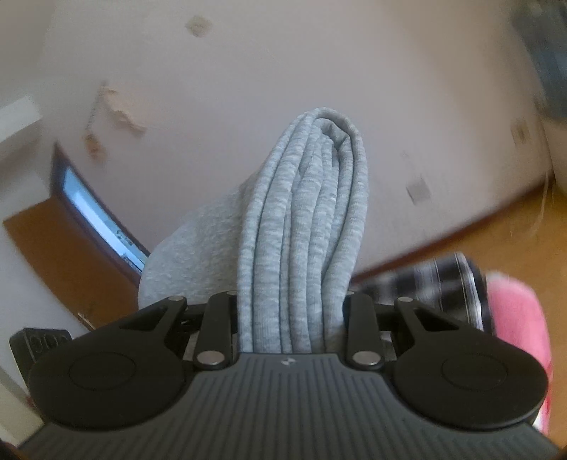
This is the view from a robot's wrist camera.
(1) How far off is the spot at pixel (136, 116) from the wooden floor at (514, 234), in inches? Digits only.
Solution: 72.2
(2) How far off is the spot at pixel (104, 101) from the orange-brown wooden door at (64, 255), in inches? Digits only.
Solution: 58.2
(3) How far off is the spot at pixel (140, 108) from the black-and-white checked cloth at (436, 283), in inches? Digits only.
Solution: 54.4
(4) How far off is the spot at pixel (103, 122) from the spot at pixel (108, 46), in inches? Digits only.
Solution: 18.6
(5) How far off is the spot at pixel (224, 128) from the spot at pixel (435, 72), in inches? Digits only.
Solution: 32.7
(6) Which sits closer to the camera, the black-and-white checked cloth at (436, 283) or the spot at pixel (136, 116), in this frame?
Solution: black-and-white checked cloth at (436, 283)
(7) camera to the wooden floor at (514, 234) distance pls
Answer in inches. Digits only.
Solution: 31.2
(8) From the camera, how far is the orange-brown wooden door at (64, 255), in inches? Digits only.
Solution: 67.0
